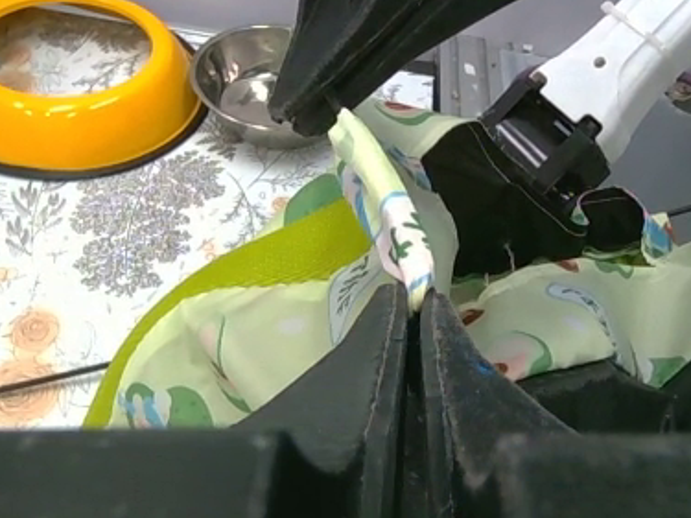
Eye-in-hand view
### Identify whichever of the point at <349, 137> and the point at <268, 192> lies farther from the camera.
The point at <268, 192>.

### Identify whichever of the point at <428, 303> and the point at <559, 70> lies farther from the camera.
The point at <559, 70>.

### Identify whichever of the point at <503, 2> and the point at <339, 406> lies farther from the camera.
The point at <503, 2>.

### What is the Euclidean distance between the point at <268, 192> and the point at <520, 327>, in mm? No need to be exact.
~358mm.

